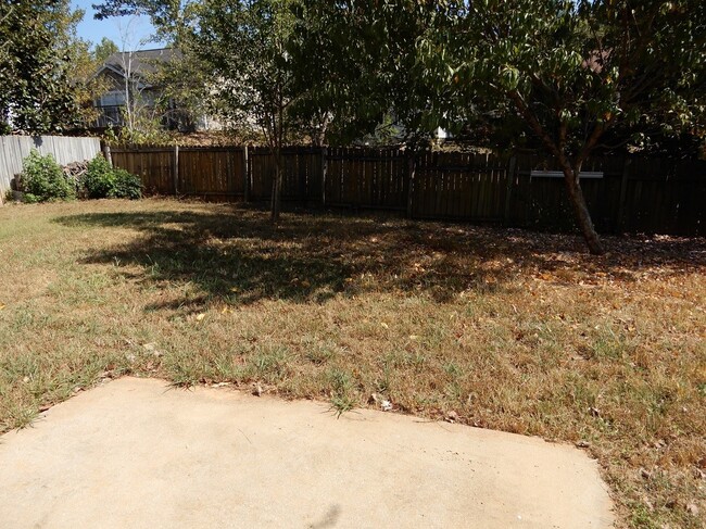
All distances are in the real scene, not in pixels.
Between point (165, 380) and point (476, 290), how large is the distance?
11.4 ft

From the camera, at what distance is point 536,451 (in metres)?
2.85

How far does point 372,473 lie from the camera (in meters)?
2.65

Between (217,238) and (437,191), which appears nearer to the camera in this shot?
(217,238)

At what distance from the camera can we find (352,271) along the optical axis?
658cm

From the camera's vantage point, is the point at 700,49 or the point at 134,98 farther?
the point at 134,98

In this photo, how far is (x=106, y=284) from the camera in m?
5.88

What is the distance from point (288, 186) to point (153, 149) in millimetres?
4914

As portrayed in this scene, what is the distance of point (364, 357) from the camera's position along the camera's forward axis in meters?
3.98

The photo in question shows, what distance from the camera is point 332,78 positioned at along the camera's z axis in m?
6.74

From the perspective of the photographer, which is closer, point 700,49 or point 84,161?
point 700,49

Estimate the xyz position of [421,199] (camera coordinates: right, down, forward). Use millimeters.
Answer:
(1639, -1549, 11805)

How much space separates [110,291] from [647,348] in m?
5.42

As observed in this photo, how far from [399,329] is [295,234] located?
4.91 metres

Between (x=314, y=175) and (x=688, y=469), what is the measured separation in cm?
1155

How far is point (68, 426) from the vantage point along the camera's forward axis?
3.11 metres

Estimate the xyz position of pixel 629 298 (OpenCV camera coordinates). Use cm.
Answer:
(302, 37, 542)

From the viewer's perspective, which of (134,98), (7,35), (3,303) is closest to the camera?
(3,303)

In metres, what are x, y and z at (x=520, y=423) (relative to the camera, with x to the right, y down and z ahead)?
(1.05, 0.99, 3.10)

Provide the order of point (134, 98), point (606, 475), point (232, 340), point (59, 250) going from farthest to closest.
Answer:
point (134, 98), point (59, 250), point (232, 340), point (606, 475)

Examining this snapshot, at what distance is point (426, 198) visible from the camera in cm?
1176

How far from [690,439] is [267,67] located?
29.2ft

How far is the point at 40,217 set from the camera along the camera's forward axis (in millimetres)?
10844
